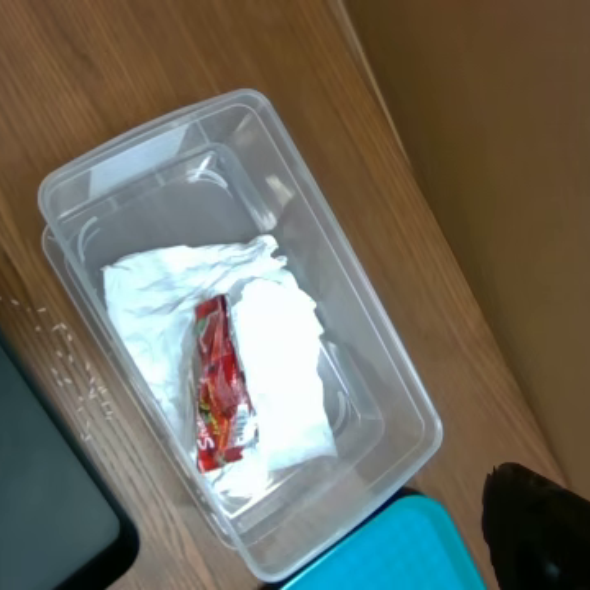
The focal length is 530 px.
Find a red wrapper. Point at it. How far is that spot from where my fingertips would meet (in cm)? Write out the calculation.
Where the fingertips would meet: pixel (228, 485), depth: about 9.5 cm
Red wrapper: pixel (225, 415), depth: about 41.2 cm
Ahead = object depth - fingertip depth = 41.2 - 9.5 = 31.7 cm
Right of the fingertips: about -0.6 cm
Down from the fingertips: about 5.8 cm
Distance = sqrt(ahead^2 + right^2 + down^2) = sqrt(31.7^2 + (-0.6)^2 + 5.8^2) = 32.2 cm
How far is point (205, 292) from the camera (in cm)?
44.6
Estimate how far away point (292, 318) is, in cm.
46.1
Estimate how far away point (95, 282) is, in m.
0.437
